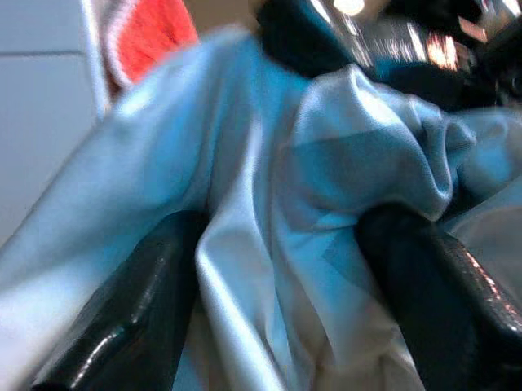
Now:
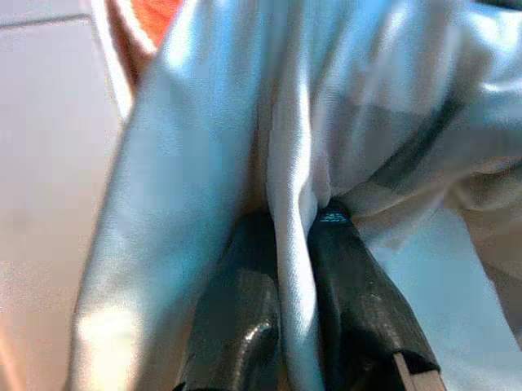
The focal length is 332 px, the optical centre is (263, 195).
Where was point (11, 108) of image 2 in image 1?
out of view
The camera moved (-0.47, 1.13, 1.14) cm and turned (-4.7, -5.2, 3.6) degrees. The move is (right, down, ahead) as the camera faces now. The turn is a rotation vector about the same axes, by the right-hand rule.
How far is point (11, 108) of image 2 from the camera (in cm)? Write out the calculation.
Same point in image 1: out of view, so can't triangulate
Estimated depth ≈ 23.1 cm
